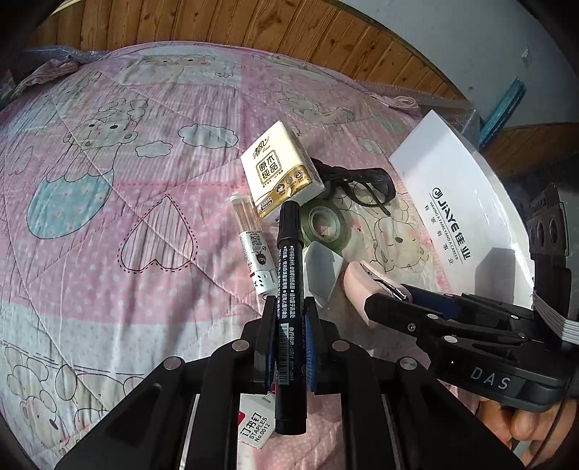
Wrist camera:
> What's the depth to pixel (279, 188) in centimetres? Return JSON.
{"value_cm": 16.3}
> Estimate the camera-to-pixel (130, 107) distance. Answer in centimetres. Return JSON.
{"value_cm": 19.0}
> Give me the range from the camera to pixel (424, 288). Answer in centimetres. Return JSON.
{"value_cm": 21.9}
